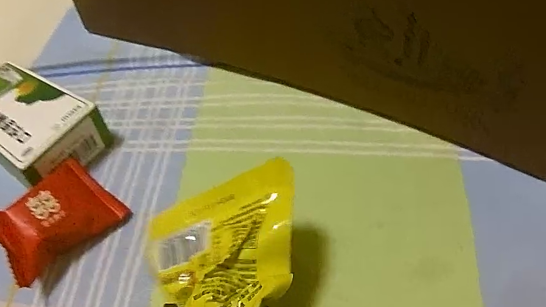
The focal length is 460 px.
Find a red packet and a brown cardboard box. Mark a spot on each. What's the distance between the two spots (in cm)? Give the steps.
Red packet: pixel (55, 222), depth ≈ 21.0 cm
Brown cardboard box: pixel (338, 24), depth ≈ 20.4 cm
Offset across the image ≈ 16.8 cm
Depth offset = 21.0 - 20.4 = 0.6 cm
Total distance = √(offset across the image² + depth offset²) = √(16.8² + 0.6²) = 16.8 cm
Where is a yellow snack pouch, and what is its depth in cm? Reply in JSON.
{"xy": [223, 255], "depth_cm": 14.6}
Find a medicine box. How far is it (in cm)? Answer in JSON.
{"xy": [33, 122], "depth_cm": 24.2}
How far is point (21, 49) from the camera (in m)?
0.34
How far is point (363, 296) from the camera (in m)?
0.19
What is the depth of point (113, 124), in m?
0.27
